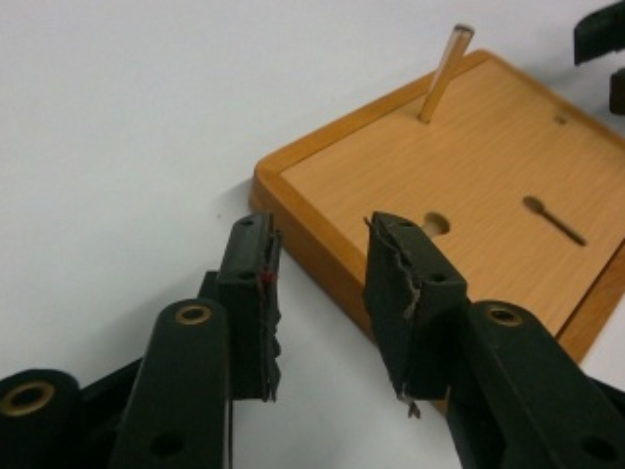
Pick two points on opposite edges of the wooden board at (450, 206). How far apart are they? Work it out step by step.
True size ~ 12.1 cm
Edge pixels: (327, 126), (610, 311)
Size in the image = sqrt((610 - 327)**2 + (311 - 126)**2) = 338 px
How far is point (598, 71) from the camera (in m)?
0.286
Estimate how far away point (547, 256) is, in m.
0.153
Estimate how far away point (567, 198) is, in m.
0.173
